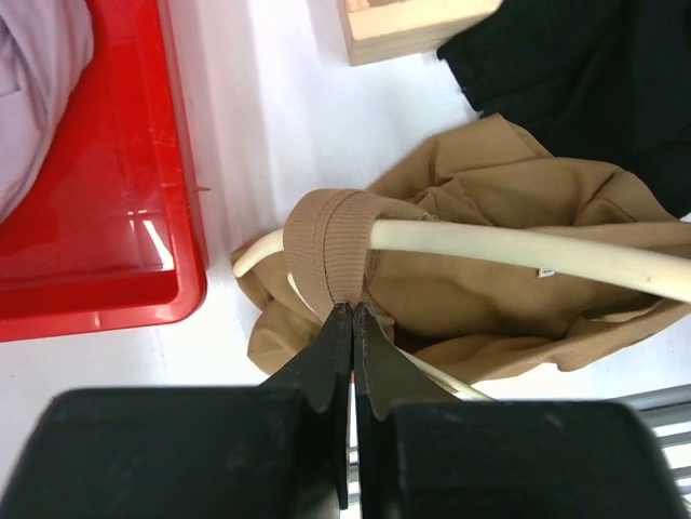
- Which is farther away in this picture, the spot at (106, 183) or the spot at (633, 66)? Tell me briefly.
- The spot at (106, 183).
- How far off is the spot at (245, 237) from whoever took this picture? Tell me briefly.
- I'd estimate 31.0 centimeters.
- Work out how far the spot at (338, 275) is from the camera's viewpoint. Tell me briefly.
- The spot at (338, 275) sits about 13.7 centimeters away.
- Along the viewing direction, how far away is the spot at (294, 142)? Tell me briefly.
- 30.0 centimeters or so.
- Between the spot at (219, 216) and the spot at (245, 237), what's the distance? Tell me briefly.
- About 2.4 centimeters.
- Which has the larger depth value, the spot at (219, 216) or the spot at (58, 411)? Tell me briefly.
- I'd go with the spot at (219, 216).
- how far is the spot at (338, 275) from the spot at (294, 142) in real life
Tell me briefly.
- Close to 18.9 centimeters.
